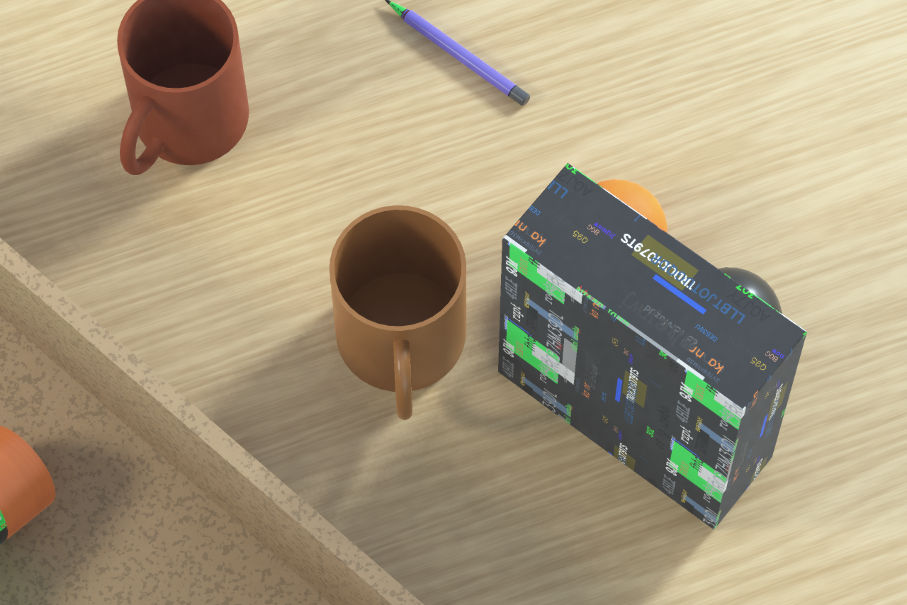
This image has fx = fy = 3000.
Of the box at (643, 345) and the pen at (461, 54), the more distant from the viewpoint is the pen.
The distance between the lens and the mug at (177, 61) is one hundred ninety-nine centimetres.
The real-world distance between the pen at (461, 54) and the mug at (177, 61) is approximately nineteen centimetres.
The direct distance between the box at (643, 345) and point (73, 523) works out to forty centimetres.
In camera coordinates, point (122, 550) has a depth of one hundred eighty-six centimetres.
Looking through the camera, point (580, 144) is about one hundred ninety-seven centimetres away.
